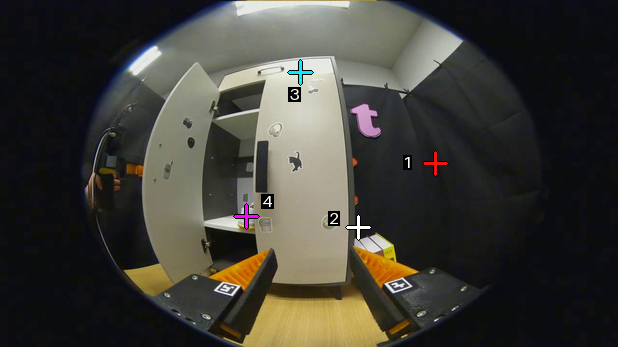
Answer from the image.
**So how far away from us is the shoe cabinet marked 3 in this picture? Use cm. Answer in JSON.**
{"estimate_cm": 44.7}

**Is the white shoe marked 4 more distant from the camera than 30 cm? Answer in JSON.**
{"estimate": true}

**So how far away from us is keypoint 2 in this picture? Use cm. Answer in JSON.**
{"estimate_cm": 78.0}

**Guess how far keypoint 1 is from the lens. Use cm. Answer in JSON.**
{"estimate_cm": 65.6}

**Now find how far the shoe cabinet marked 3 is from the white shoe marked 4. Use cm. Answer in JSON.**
{"estimate_cm": 59.6}

